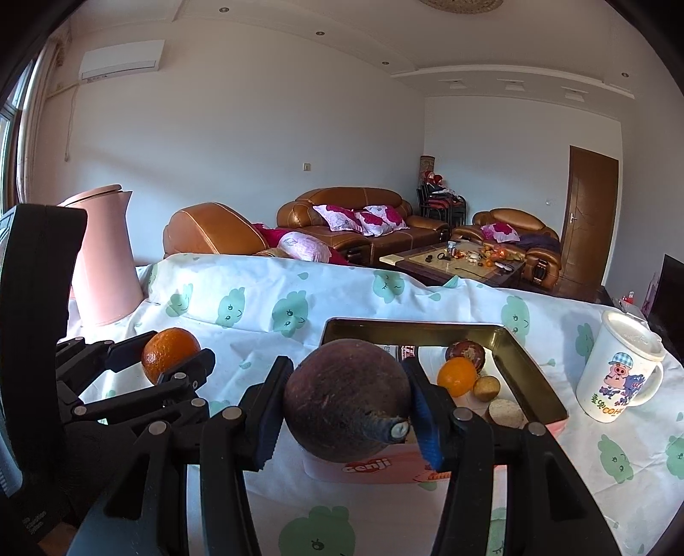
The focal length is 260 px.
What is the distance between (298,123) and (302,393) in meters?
3.038

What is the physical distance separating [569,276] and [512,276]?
8.613ft

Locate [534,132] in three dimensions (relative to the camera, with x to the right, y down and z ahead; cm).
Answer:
(291.2, -249.1, 266.6)

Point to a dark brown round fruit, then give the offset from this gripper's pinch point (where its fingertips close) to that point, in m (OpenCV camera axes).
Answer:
(346, 398), offset (0.000, -0.003, -0.049)

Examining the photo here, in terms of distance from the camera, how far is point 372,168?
3.365 m

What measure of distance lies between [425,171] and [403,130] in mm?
825

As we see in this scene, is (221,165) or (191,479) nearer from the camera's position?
(191,479)

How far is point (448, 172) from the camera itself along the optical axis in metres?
3.894

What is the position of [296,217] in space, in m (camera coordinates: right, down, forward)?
(-0.469, -0.756, 2.460)

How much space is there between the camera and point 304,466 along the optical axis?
0.148 m

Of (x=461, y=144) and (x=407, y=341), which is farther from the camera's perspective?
(x=461, y=144)

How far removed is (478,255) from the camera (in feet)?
6.157

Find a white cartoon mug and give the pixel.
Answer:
(620, 372)

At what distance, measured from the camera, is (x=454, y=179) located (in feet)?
12.651

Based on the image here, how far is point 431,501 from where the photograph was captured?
5.07 inches

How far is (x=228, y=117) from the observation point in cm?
187.5

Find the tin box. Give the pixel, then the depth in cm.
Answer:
(530, 377), 19.1 cm

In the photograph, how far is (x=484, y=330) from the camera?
0.859 feet

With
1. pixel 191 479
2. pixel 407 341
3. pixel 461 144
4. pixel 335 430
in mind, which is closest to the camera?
pixel 335 430

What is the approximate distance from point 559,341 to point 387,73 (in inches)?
172.30
